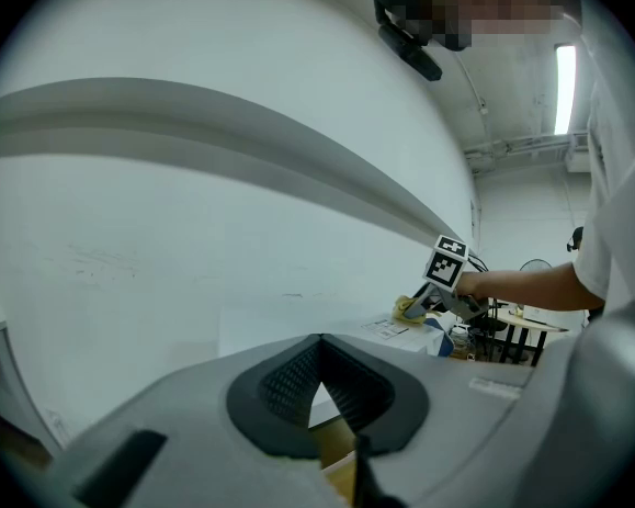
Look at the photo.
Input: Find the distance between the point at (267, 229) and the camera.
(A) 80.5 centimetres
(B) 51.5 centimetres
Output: B
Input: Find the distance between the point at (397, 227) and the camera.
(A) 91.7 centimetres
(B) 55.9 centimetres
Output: A
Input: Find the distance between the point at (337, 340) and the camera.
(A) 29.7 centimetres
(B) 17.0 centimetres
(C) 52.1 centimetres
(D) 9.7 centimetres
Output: D
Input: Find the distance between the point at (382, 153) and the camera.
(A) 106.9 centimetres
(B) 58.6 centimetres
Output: B
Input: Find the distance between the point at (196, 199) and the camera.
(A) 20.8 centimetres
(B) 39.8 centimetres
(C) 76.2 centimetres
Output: B
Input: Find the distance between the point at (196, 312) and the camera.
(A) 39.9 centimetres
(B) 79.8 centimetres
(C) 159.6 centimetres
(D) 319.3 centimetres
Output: A
